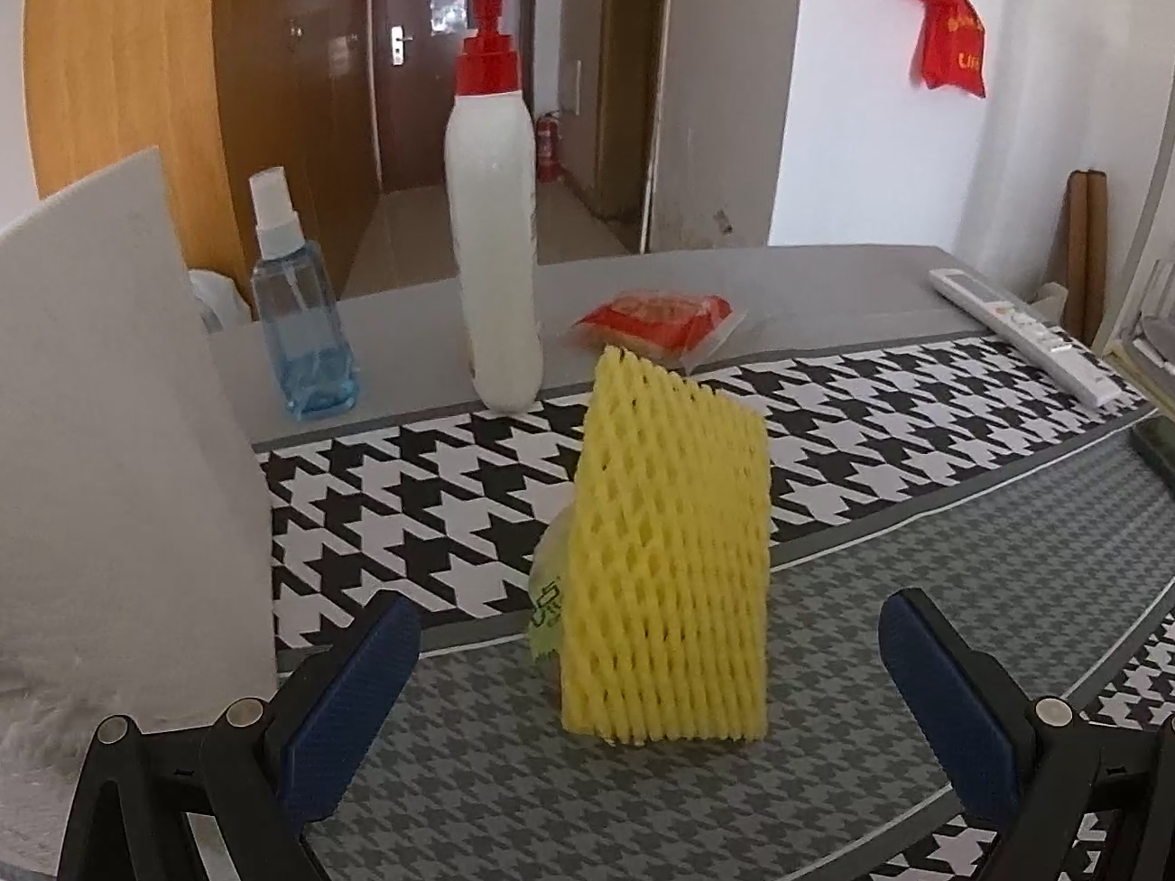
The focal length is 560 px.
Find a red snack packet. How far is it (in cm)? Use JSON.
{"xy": [658, 322], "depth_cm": 30.0}
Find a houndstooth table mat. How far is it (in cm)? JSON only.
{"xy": [958, 579], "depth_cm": 19.8}
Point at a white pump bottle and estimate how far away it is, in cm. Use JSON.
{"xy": [494, 236], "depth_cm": 21.1}
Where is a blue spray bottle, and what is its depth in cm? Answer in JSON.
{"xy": [300, 327], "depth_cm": 22.9}
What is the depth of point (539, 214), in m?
2.775
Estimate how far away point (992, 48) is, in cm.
108.8
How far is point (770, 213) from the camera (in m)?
1.286
